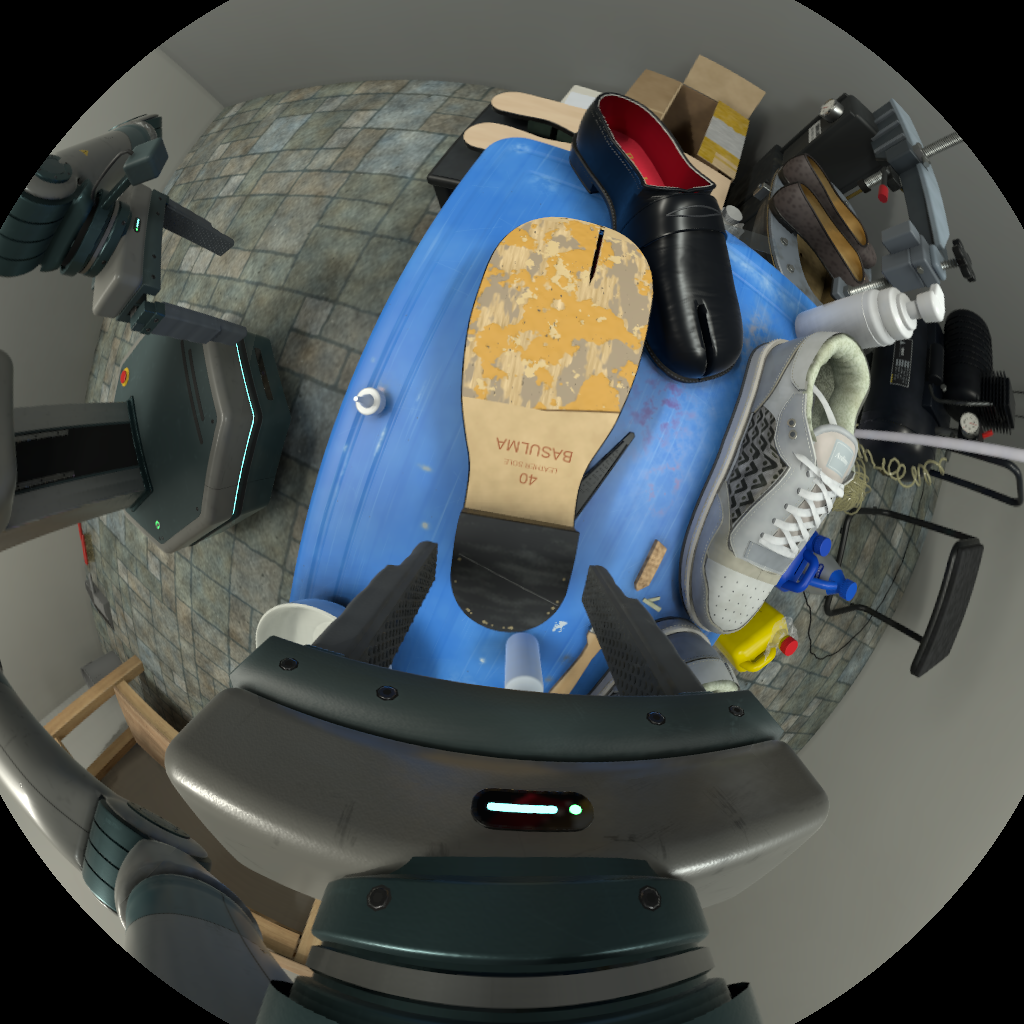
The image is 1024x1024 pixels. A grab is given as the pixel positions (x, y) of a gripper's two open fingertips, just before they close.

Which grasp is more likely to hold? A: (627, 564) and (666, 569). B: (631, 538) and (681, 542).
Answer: A

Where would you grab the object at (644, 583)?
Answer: [[632, 559], [663, 571]]

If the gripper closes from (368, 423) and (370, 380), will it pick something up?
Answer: Yes

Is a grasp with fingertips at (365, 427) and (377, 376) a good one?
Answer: Yes

